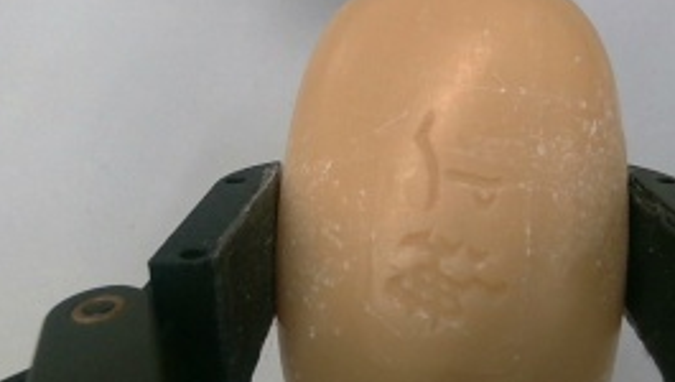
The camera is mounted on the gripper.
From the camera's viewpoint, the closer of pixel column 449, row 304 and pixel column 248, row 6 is pixel column 449, row 304.
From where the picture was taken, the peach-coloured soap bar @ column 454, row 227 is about 3.0 in away.
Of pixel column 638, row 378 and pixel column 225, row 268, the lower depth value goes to pixel column 225, row 268.
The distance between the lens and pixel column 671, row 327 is 3.0 in.
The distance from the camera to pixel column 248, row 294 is 3.4 in.
